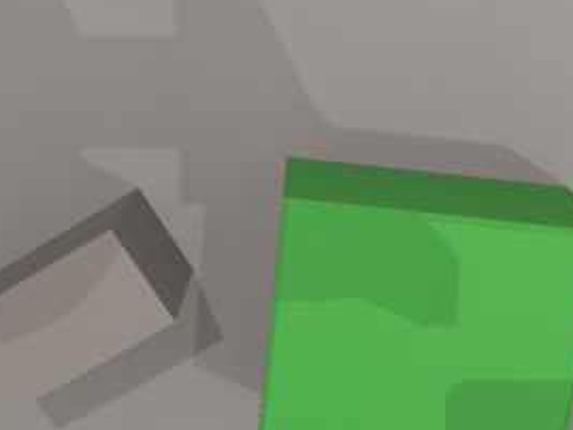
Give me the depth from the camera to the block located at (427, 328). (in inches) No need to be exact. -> 6
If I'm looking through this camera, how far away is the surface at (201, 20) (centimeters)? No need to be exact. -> 17
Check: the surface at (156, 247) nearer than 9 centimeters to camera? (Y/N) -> N.
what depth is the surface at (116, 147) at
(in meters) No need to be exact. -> 0.18
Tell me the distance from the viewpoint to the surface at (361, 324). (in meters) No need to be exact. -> 0.16
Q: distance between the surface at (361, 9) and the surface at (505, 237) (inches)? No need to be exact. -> 2
